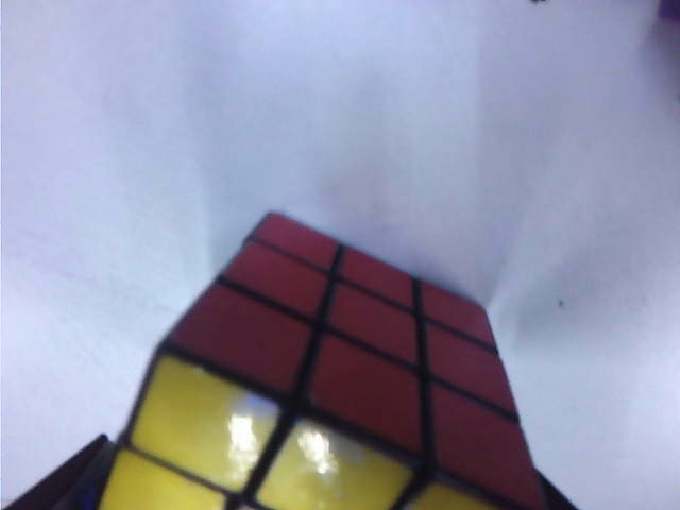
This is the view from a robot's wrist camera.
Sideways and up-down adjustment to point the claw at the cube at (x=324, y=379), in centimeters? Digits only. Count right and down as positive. 0.6, -2.5
